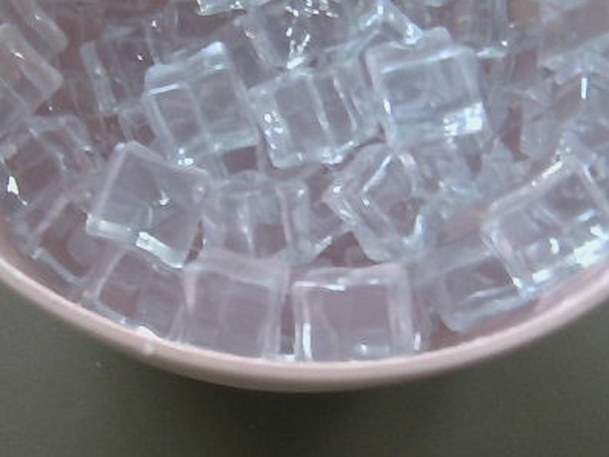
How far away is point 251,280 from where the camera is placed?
0.536ft

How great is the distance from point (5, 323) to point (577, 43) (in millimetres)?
182

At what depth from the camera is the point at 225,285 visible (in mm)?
163

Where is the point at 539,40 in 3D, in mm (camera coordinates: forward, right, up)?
(206, 64, 52)

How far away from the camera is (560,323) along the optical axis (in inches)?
5.17

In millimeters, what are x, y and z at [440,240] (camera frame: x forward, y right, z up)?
(180, 33, -3)

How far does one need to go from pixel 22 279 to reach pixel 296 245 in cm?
7.6

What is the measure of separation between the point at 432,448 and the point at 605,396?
5.8 cm

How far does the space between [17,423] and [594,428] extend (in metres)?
0.174

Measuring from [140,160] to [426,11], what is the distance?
0.102 m

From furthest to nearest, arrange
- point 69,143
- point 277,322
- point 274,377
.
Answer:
point 69,143 → point 277,322 → point 274,377

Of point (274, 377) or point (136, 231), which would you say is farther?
point (136, 231)

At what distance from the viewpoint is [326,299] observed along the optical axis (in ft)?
0.526

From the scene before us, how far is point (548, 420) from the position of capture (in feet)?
0.731

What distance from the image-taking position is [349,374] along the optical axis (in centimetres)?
12.7

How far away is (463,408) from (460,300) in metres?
0.067

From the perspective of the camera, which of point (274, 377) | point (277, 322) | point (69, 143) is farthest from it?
point (69, 143)

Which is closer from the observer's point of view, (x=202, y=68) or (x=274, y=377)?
(x=274, y=377)

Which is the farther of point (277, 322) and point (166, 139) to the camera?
point (166, 139)

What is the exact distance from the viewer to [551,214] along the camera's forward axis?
164 mm

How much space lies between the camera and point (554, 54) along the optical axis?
199 millimetres

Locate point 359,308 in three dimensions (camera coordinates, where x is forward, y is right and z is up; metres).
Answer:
(0.160, 0.012, -0.018)

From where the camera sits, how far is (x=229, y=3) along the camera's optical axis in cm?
21.4
